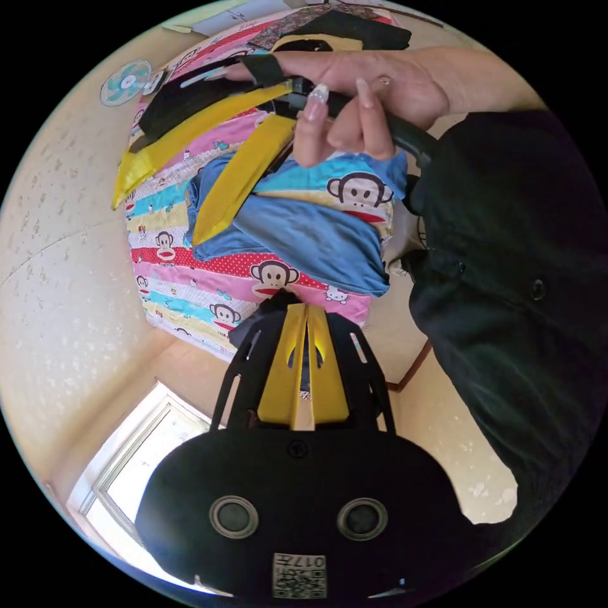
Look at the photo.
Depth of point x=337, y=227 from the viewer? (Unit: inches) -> The camera is 22.1 in from point x=337, y=227.
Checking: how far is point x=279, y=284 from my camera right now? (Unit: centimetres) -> I'd estimate 76.4 cm.
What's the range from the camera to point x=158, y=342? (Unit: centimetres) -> Its depth is about 160.5 cm.
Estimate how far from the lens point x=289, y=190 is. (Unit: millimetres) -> Maybe 561 mm.
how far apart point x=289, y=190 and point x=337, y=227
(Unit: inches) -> About 8.9 in.
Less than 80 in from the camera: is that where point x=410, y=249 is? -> Yes.
